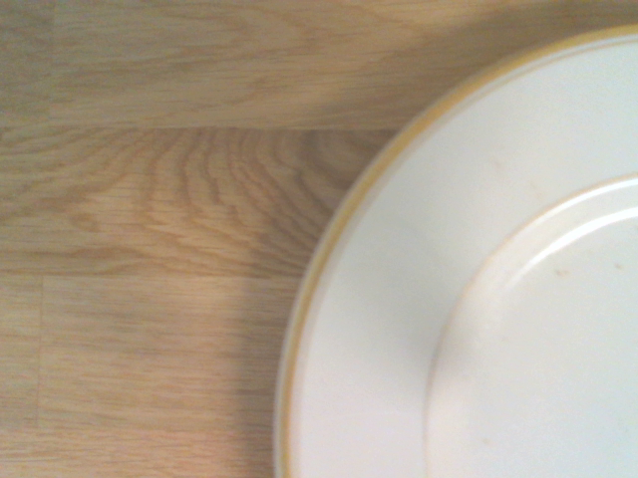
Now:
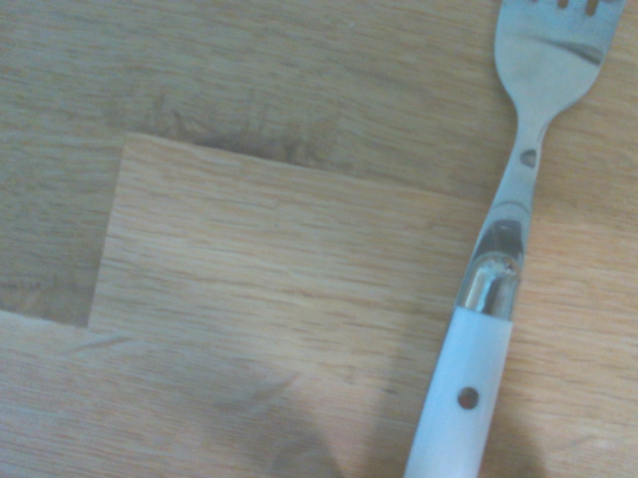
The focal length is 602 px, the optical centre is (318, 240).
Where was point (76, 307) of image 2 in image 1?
out of view
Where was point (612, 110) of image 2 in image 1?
out of view
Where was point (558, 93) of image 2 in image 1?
out of view
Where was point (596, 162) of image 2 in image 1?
out of view
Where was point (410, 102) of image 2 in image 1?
out of view
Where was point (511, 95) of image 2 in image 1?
out of view
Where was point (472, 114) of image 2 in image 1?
out of view
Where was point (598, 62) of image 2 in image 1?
out of view
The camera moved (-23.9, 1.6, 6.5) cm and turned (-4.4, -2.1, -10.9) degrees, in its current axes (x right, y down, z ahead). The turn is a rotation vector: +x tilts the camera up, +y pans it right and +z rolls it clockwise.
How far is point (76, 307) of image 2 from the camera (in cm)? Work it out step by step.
Match in image 1: out of view, so can't triangulate
Depth by eye ≈ 15.1 cm
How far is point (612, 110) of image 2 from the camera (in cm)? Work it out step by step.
Match in image 1: out of view, so can't triangulate
Depth by eye ≈ 14.7 cm
